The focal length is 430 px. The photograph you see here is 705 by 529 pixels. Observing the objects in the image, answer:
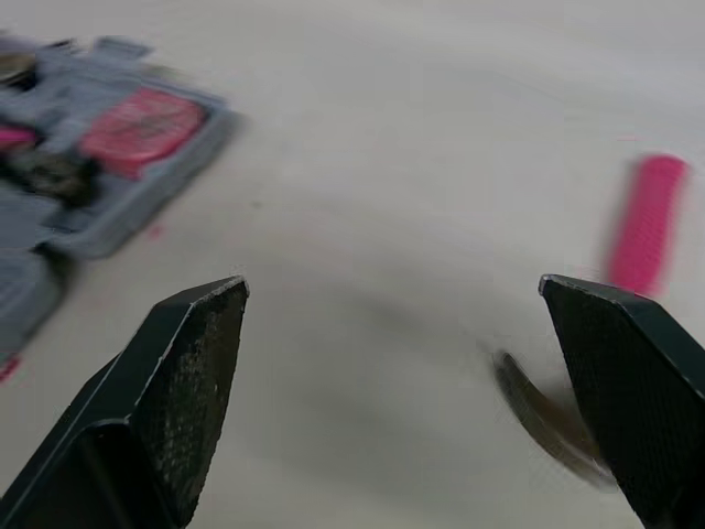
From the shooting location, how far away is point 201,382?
72 mm

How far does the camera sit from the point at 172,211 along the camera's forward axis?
8.95 inches

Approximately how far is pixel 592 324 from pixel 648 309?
1.0cm

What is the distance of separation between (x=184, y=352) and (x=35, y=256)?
0.173 m

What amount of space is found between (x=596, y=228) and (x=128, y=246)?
23.2 centimetres

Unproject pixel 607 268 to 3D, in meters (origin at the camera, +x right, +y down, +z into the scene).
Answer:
(0.115, 0.002, 0.194)

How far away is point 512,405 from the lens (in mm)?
154

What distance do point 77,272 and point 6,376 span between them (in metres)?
0.052

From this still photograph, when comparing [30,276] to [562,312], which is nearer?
[562,312]

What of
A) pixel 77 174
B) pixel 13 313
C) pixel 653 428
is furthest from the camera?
pixel 77 174

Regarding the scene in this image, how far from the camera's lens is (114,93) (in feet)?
0.876

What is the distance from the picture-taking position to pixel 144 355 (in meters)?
0.062

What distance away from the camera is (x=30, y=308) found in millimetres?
175

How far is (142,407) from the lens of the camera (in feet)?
0.185

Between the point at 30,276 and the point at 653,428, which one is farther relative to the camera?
the point at 30,276

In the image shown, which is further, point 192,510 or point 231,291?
point 231,291

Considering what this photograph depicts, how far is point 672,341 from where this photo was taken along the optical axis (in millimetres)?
65

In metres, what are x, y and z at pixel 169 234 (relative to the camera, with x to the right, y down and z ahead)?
(-0.094, -0.015, 0.217)

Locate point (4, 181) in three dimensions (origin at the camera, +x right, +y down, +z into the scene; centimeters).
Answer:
(-18.0, -4.2, 21.8)

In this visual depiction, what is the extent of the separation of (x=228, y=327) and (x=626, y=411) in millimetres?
74

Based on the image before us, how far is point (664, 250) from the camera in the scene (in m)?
0.202

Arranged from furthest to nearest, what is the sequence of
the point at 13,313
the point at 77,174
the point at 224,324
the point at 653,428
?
the point at 77,174 > the point at 13,313 > the point at 224,324 > the point at 653,428

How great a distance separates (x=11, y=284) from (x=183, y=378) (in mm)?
170
